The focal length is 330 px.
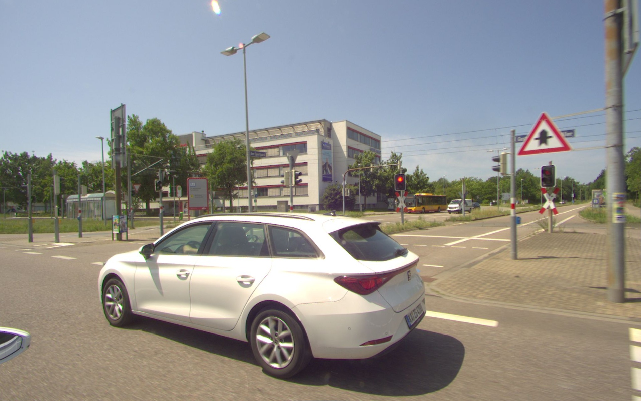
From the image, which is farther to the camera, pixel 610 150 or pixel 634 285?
pixel 634 285

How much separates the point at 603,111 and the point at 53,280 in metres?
11.0

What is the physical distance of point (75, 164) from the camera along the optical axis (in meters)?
64.9

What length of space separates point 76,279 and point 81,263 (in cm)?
274

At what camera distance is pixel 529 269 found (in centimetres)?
776

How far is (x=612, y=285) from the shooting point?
6.21 metres

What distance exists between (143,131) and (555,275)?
56025mm

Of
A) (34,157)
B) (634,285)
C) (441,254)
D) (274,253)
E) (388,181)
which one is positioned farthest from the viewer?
(34,157)

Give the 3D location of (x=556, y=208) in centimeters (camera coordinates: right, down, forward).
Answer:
(1092, 10, 1522)

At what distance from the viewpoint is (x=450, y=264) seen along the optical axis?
8912 mm

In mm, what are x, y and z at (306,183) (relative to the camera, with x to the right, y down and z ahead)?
(-2181, -3417, 51668)

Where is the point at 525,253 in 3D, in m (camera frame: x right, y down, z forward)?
(6.42, 1.40, 10.28)

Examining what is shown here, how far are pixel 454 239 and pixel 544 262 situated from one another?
5.74 metres

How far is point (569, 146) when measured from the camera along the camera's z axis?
5572 mm

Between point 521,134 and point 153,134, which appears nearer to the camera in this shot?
point 521,134

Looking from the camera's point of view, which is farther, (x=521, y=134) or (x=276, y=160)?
(x=276, y=160)

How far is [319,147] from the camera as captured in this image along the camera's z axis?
51.0m

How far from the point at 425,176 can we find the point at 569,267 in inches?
2445

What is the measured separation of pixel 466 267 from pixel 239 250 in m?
6.47

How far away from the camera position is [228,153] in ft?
142

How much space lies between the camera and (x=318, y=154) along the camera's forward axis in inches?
2006

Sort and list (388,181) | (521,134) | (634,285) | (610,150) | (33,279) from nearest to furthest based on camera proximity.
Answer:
(610,150), (634,285), (33,279), (521,134), (388,181)

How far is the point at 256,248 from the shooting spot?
142 inches
